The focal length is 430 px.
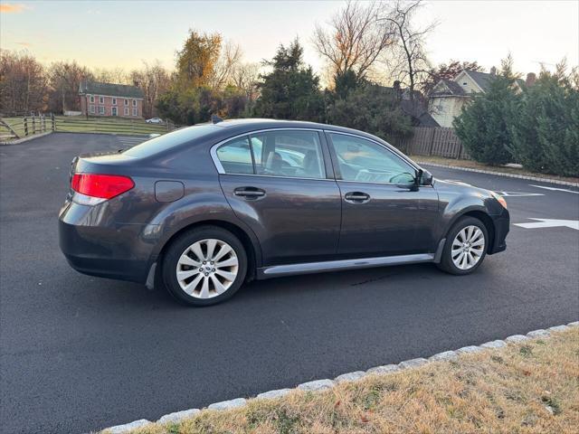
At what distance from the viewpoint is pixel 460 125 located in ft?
66.6

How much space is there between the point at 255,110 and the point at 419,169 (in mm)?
29483

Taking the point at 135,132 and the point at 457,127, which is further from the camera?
the point at 135,132

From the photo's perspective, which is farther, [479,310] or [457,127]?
[457,127]

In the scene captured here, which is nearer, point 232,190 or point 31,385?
point 31,385

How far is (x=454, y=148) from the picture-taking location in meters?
24.0

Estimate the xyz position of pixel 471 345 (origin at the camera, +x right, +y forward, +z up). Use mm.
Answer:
(1481, 3521, -1048)

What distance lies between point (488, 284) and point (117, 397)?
4.13 meters

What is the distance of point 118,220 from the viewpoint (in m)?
3.53

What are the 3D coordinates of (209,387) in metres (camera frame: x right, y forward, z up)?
(-0.52, 2.81, -1.10)

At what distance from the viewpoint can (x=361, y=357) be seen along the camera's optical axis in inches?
129

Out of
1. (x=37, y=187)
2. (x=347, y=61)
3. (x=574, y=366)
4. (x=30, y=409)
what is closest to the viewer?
(x=30, y=409)

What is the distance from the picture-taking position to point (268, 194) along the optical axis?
13.0ft

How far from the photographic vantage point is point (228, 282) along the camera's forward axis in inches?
157

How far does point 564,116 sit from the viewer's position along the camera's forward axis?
1561 centimetres

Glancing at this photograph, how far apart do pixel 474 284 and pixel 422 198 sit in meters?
1.21

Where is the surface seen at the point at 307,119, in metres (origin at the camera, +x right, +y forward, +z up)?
(1.25, 30.73, 6.90)

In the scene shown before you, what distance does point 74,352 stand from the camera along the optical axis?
313cm

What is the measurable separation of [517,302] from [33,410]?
14.4ft

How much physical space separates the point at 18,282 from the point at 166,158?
6.81ft

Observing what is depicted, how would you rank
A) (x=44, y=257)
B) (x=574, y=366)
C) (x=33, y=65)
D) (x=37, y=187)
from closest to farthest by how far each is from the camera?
(x=574, y=366), (x=44, y=257), (x=37, y=187), (x=33, y=65)

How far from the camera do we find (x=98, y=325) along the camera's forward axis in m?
3.53

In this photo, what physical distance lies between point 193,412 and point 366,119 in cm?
2571
